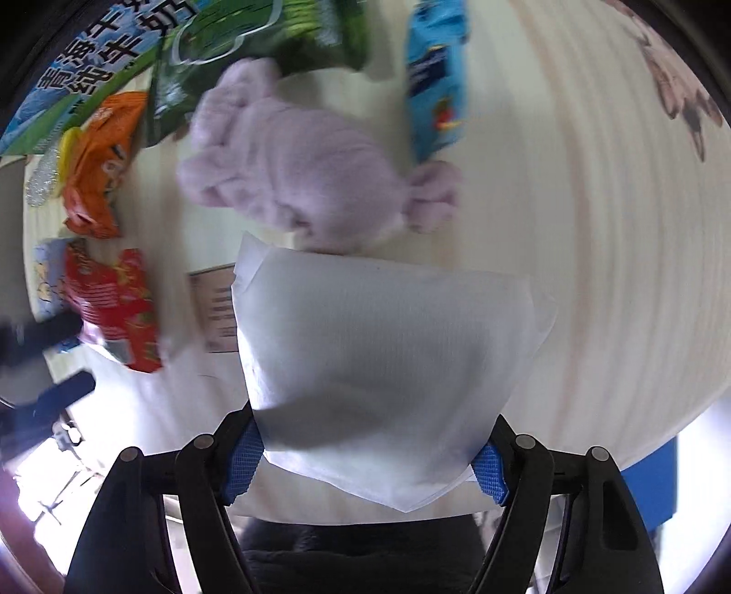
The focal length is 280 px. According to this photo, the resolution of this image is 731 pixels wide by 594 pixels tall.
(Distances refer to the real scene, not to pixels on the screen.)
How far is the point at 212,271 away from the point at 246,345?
0.10 metres

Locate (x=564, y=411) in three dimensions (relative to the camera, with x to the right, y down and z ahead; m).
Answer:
(0.163, 0.085, 0.181)

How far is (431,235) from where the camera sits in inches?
6.00

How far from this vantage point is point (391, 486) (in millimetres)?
91

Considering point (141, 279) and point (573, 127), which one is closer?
point (573, 127)

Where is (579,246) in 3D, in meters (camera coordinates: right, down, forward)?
(0.144, -0.043, 0.148)

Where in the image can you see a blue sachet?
(436, 82)

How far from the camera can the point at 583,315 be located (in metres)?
0.16

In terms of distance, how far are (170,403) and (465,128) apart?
302mm

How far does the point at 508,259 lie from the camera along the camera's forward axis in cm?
15.4

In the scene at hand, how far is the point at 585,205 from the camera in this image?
0.14 m

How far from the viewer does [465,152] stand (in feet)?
0.45

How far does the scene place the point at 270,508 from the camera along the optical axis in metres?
0.23

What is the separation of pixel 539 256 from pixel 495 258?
1.27 inches

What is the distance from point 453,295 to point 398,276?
0.056 ft

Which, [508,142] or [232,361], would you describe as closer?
[508,142]

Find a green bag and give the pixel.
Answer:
[256, 41]

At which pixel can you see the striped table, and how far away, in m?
[594,228], 0.144 m

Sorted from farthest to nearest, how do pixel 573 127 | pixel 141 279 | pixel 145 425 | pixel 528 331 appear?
pixel 145 425, pixel 141 279, pixel 573 127, pixel 528 331

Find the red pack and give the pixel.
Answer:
(114, 306)

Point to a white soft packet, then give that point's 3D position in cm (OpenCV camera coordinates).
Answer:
(384,365), at (0.5, 1.7, 8.2)

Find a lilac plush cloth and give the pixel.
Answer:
[301,165]

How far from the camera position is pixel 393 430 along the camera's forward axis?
8.5 centimetres
